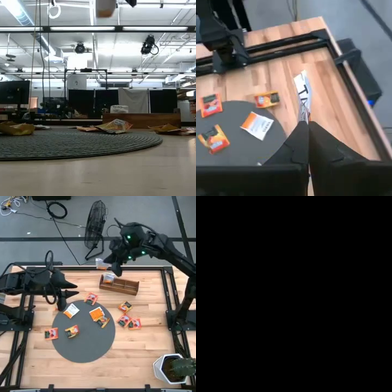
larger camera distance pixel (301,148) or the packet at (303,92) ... packet at (303,92)
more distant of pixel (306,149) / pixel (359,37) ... pixel (359,37)
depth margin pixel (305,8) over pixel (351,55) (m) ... 1.564
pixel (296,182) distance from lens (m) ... 0.035
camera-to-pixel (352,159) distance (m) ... 0.062
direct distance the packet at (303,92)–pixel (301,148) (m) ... 0.052
